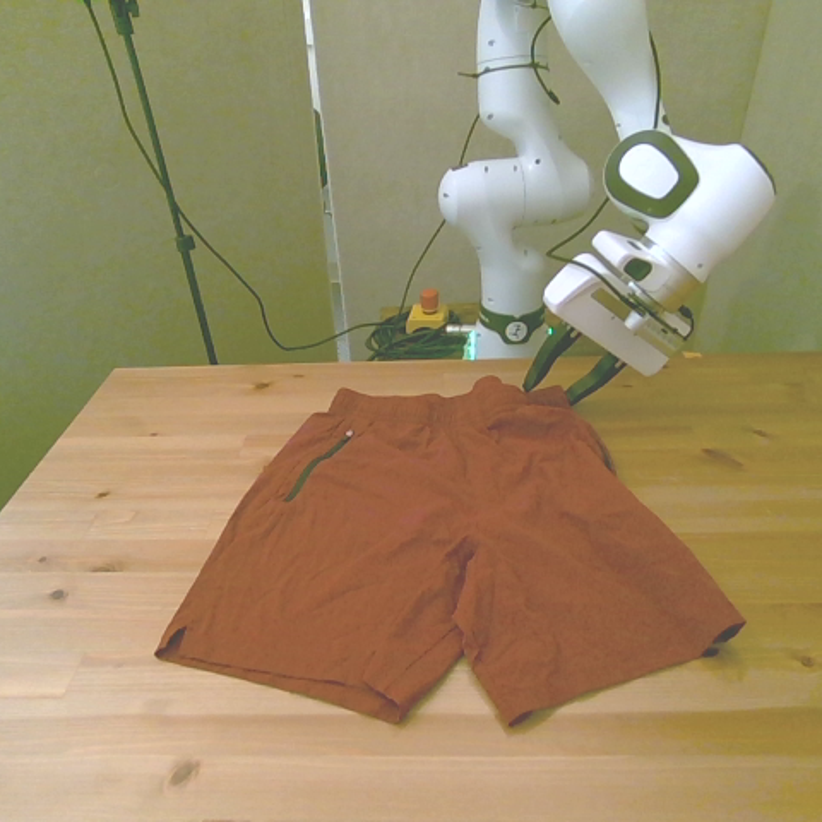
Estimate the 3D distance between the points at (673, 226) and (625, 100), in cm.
23.3
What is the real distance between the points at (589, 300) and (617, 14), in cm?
33.7
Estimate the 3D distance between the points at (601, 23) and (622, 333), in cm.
36.1
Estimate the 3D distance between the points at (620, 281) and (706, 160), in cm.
15.4
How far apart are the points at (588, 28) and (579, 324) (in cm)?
35.1
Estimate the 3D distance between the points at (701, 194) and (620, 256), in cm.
10.8
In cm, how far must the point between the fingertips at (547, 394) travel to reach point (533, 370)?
4.8
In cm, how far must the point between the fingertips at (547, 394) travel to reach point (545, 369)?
5.1
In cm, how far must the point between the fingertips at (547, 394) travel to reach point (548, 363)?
5.7
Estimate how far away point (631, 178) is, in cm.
74.4
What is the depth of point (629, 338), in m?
0.804
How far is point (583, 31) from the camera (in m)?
0.796
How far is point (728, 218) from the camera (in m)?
0.707
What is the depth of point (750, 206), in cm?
70.3
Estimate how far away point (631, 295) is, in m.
0.765
